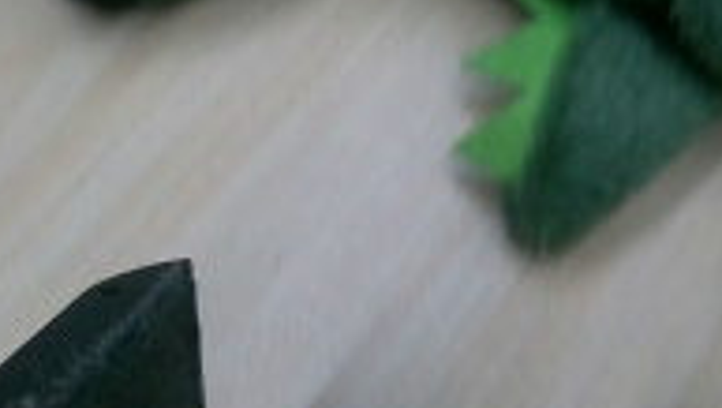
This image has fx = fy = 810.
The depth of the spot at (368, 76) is 15.1 centimeters.
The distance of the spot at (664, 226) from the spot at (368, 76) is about 5.9 centimeters.
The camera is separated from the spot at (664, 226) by 13.0 centimeters.
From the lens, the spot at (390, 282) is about 13.0 centimeters away.
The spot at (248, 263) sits 13.4 centimeters from the camera.
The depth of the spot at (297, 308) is 13.0 centimeters.
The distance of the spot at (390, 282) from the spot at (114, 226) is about 4.8 centimeters.
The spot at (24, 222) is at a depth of 14.3 centimeters.
